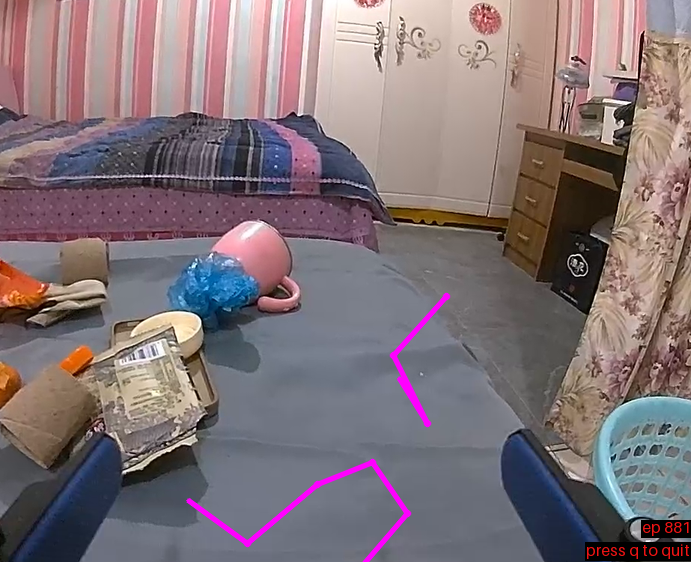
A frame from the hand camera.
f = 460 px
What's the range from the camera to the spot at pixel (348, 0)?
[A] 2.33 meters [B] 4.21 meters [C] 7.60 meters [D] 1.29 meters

[A]

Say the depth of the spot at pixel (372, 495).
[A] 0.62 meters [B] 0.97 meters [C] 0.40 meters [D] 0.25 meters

[D]

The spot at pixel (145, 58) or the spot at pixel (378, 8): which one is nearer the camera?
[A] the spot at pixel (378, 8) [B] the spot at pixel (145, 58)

[A]

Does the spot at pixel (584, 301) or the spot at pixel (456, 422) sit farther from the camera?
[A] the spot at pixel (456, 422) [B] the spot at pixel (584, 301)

[B]

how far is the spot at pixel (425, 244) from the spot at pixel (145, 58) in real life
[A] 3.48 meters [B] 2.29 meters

[B]

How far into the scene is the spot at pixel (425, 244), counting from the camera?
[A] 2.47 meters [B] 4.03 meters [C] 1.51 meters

[A]

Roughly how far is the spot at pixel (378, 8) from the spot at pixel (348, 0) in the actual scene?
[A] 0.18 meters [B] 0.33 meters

[A]

